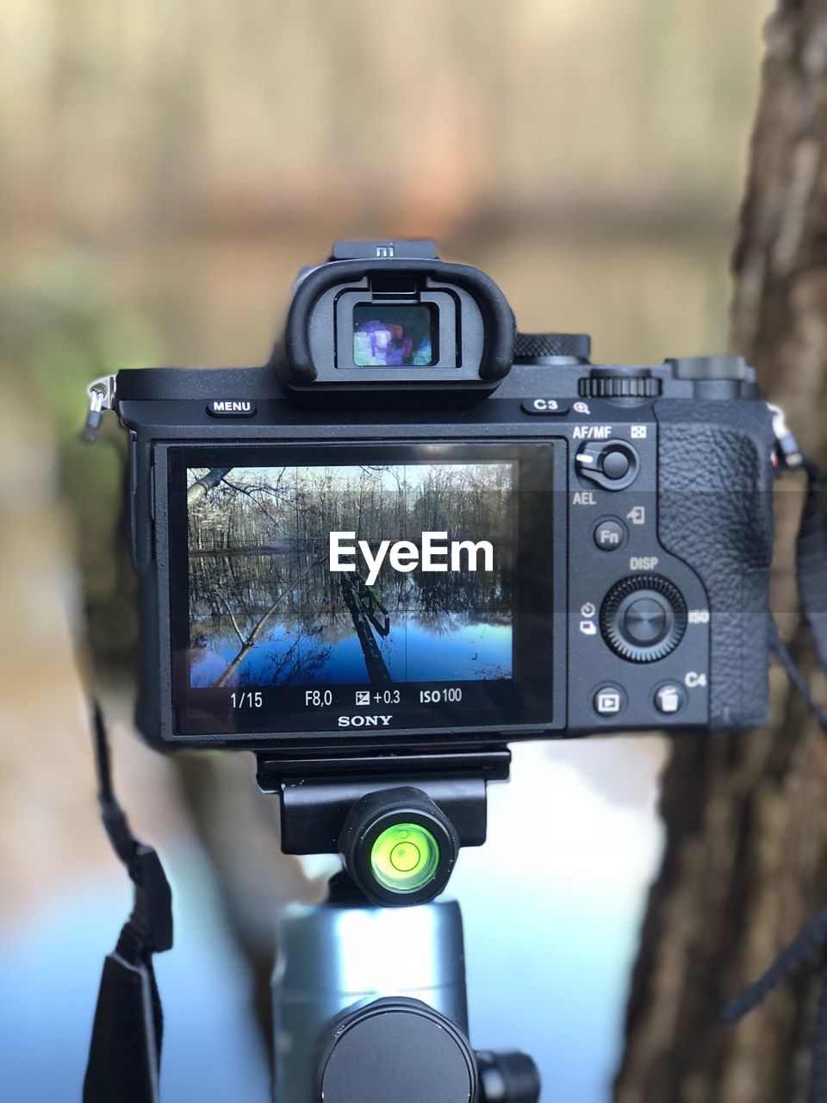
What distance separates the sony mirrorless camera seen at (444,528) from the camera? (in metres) 0.324 m.
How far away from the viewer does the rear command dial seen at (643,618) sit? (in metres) 0.333 m.
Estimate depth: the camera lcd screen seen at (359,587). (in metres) 0.323 m.
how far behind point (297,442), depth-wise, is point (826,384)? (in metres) 0.104 m.
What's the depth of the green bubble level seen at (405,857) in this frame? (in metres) 0.318 m.
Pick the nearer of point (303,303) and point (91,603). Point (303,303).
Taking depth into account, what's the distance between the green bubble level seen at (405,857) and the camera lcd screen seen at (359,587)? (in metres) 0.052 m.
